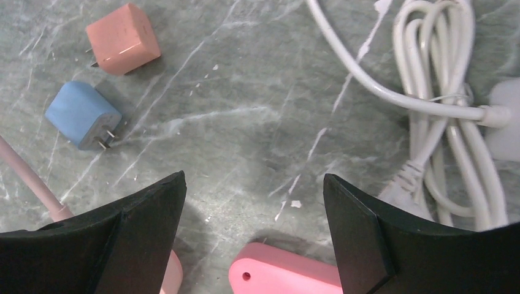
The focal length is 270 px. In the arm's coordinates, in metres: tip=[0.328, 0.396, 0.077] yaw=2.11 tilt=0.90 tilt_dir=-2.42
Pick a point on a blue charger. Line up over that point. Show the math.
Blue charger: at (81, 114)
Where the gripper would land: (275, 170)
Gap right in the image ≈ -0.152 m
Gap up in the image ≈ 0.044 m
Image right, in the arm's axes = (cos(yaw), sin(yaw)) = (cos(2.11), sin(2.11)) = (-0.513, 0.858)
Image up, in the arm's axes = (-sin(yaw), cos(yaw)) = (-0.858, -0.513)
Move = gap right × image right + gap up × image up = -0.152 × (-0.513, 0.858) + 0.044 × (-0.858, -0.513) = (0.040, -0.153) m
New position = tip + move = (0.328, 0.396) + (0.040, -0.153) = (0.368, 0.243) m
Length of the move = √(0.040² + (-0.153)²) = 0.158 m
Already lined up (within 0.02 m)? 0.158 ≥ 0.02, so no
